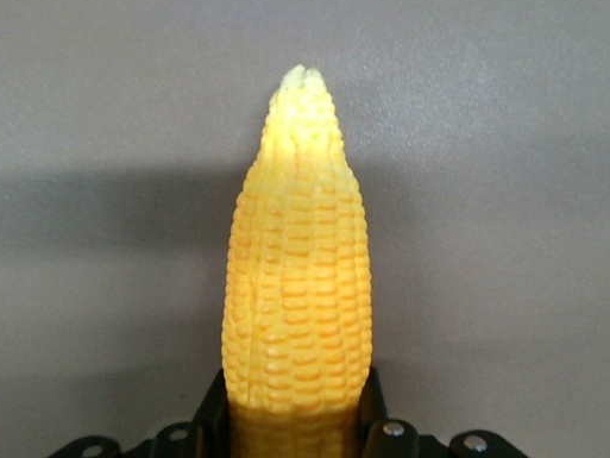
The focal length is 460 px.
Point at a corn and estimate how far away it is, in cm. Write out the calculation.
Position in the image: (297, 286)
Endpoints: (227, 285), (370, 287)
Apparent size = √((370 − 227)² + (287 − 285)²) = 143 px
Physical size ≈ 4.1 cm
Distance = focal length × physical size ÷ apparent size = 460 × 4.1 ÷ 143 = 13.2 cm
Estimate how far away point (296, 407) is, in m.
0.125
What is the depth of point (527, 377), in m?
0.160
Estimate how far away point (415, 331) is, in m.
0.157
